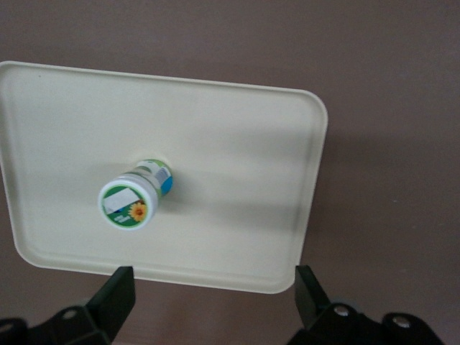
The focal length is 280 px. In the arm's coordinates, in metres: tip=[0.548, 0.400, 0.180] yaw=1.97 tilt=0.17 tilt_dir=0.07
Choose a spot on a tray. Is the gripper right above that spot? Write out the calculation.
Tray: at (237, 180)
Going straight down, the gripper lands at: (234, 171)
Error right in the image ≈ 0.003 m
Error up in the image ≈ -0.012 m
Image right, in the arm's axes = (cos(yaw), sin(yaw)) = (cos(1.97), sin(1.97)) = (-0.389, 0.921)
Image up, in the arm's axes = (-sin(yaw), cos(yaw)) = (-0.921, -0.389)
Move = error right * image right + error up * image up = 0.003 * (-0.389, 0.921) + (-0.012) * (-0.921, -0.389) = (0.010, 0.007) m
New position = tip + move = (0.548, 0.400) + (0.010, 0.007) = (0.558, 0.407) m
Distance to move = sqrt(0.010^2 + 0.007^2) = 0.012 m
Lined up (within 0.02 m)? 0.012 < 0.02, so yes
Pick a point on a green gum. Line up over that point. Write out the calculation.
Green gum: at (134, 196)
Going straight down, the gripper lands at: (234, 171)
Error right in the image ≈ -0.086 m
Error up in the image ≈ 0.005 m, after correcting for the viewing angle (in raw pixels, the point is below the landing spot)
Image right, in the arm's axes = (cos(yaw), sin(yaw)) = (cos(1.97), sin(1.97)) = (-0.389, 0.921)
Image up, in the arm's axes = (-sin(yaw), cos(yaw)) = (-0.921, -0.389)
Move = error right * image right + error up * image up = -0.086 * (-0.389, 0.921) + 0.005 * (-0.921, -0.389) = (0.029, -0.081) m
New position = tip + move = (0.548, 0.400) + (0.029, -0.081) = (0.577, 0.319) m
Distance to move = sqrt(0.029^2 + (-0.081)^2) = 0.086 m
Already lined up (within 0.02 m)? 0.086 >= 0.02, so no
